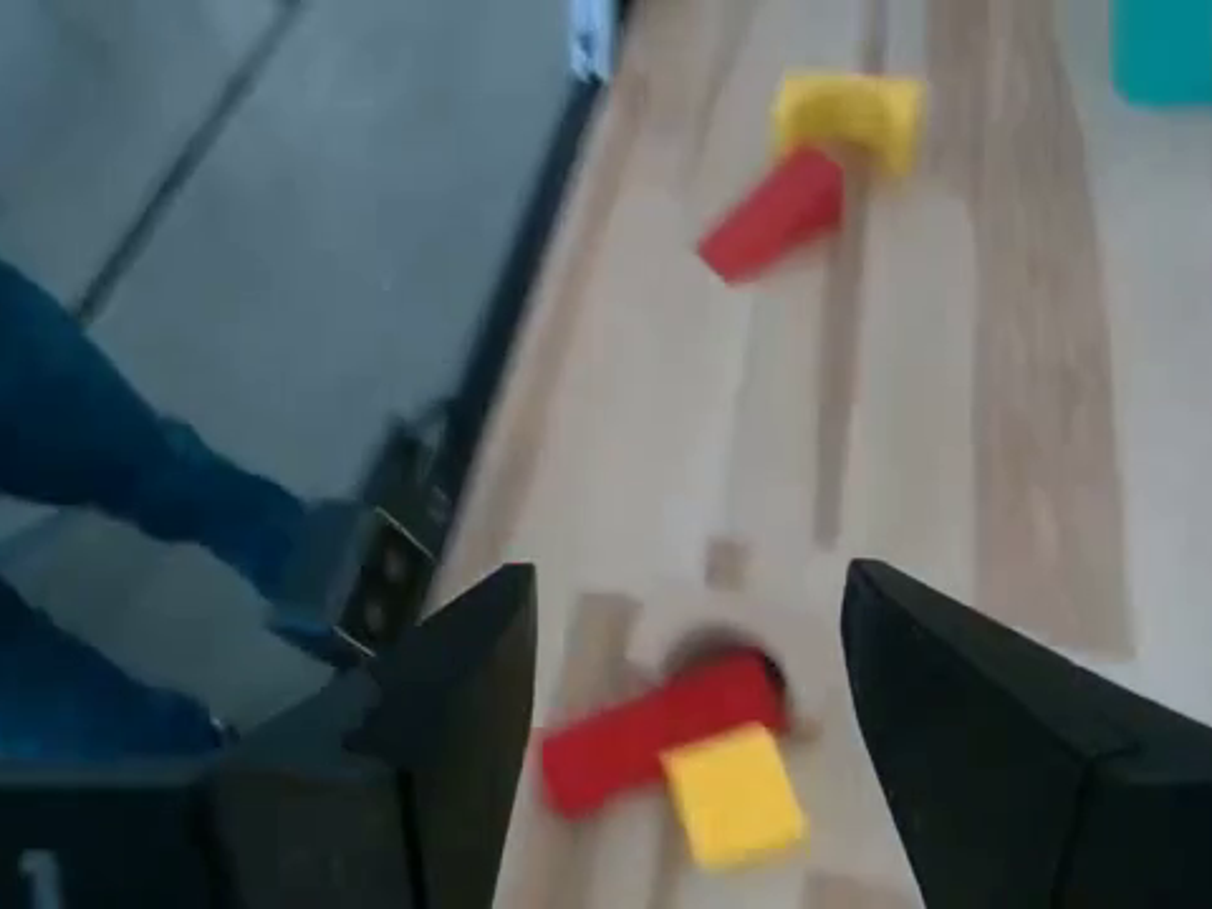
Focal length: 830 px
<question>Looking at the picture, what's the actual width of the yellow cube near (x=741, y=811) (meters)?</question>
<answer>0.031 m</answer>
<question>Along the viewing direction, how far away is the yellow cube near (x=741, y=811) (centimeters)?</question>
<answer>21.9 cm, roughly.</answer>
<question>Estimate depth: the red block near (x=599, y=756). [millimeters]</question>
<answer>Roughly 248 mm.</answer>
